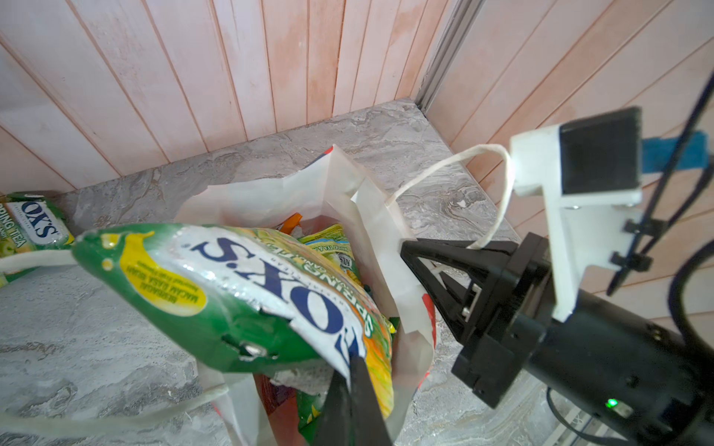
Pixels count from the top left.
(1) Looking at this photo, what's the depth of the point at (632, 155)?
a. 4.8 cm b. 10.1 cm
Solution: b
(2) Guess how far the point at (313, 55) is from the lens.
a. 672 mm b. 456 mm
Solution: b
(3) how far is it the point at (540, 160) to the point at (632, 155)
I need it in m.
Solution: 0.030 m
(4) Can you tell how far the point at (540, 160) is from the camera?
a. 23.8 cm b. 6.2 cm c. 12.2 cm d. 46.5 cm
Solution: c
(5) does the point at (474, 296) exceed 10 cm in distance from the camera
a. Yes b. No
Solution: a
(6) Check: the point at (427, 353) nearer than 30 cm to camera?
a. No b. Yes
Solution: b
